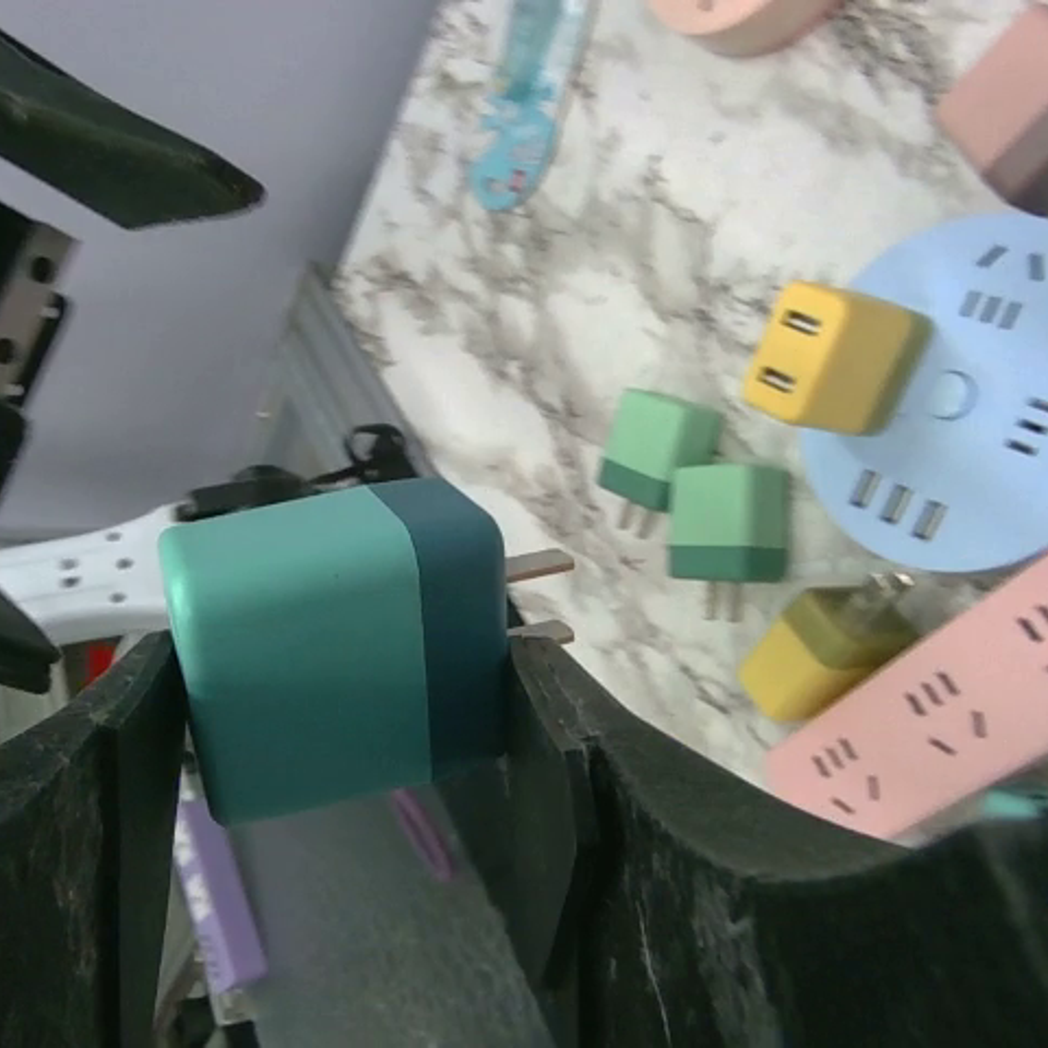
After a pan to centre the teal plug at 728,536 that stops halfway, on which side of centre does the teal plug at 728,536 remain, right or left?
right

If I push the yellow USB plug at 843,339 from its left side, will it move away from the centre or toward the centre of the photo?
away from the centre

